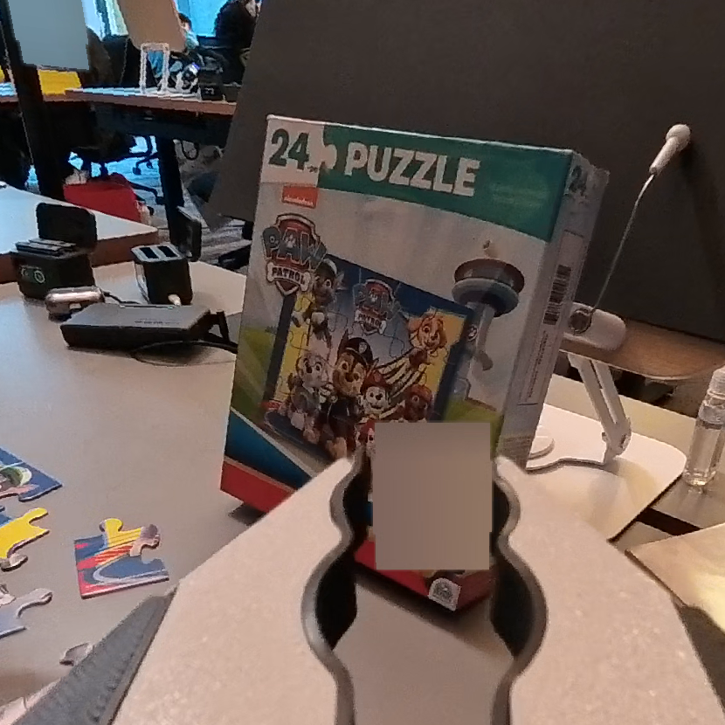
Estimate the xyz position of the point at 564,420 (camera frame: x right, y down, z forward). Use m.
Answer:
(0.164, 0.052, 0.549)

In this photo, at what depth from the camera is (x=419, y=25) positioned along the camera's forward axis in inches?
17.90

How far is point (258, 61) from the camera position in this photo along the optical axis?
1.823 feet

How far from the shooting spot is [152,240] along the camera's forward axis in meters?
1.075

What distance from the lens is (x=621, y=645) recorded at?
78mm

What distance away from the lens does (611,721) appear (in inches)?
2.64

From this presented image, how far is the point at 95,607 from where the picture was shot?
1.167 feet

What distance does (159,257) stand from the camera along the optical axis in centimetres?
83.4

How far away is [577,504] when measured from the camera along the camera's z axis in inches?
17.11

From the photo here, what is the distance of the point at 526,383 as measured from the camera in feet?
1.060
